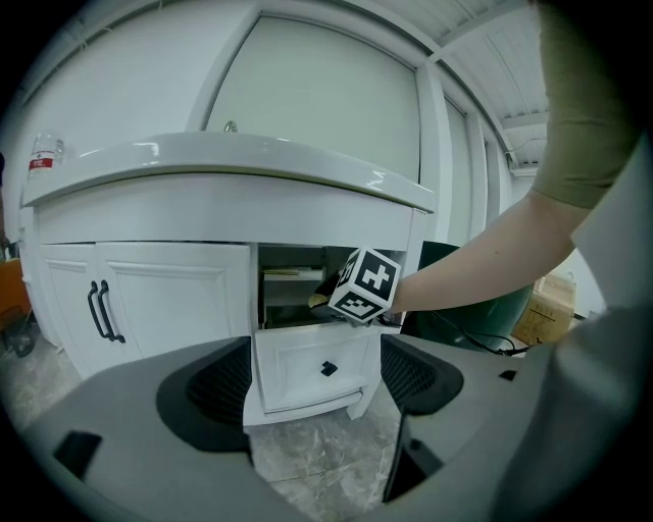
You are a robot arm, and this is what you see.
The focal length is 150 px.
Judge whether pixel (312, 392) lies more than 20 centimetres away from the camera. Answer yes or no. yes
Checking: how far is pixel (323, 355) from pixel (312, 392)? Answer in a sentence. I get 11.6 centimetres.
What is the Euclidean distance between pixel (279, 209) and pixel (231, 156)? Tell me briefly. Around 9.0 centimetres.
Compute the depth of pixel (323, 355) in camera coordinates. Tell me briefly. Depth: 27.8 centimetres.
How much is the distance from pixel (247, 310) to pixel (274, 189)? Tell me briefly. 17.7 centimetres or so.
